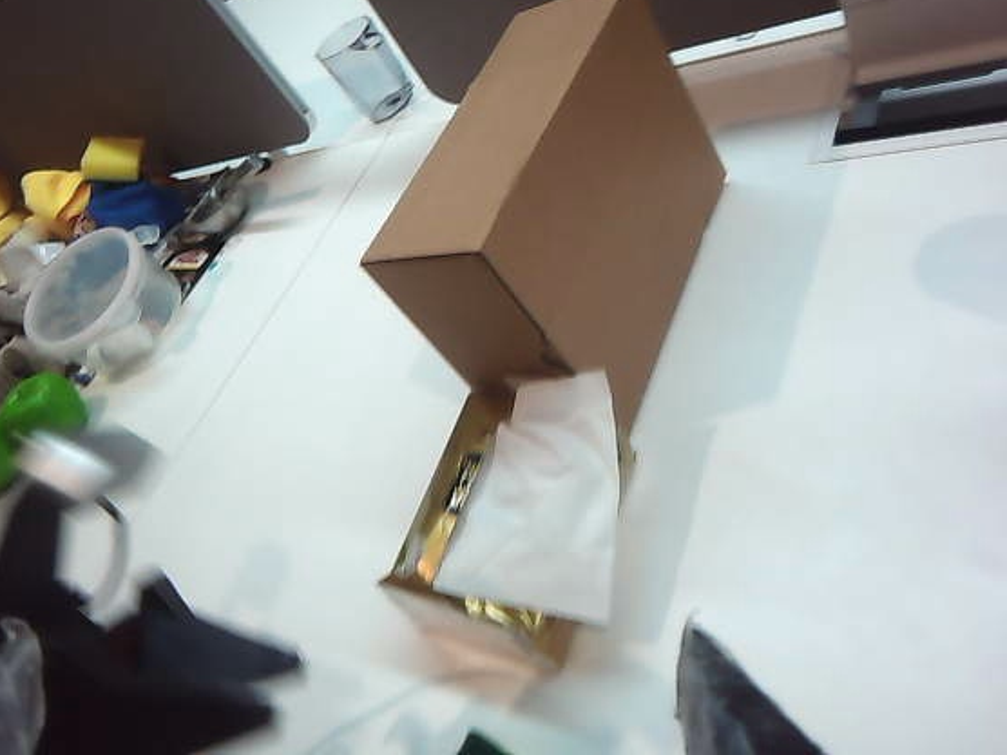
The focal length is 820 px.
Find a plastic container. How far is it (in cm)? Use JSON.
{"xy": [104, 301], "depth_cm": 98.4}
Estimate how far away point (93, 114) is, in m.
1.14
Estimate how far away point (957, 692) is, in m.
0.33
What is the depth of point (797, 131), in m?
0.60
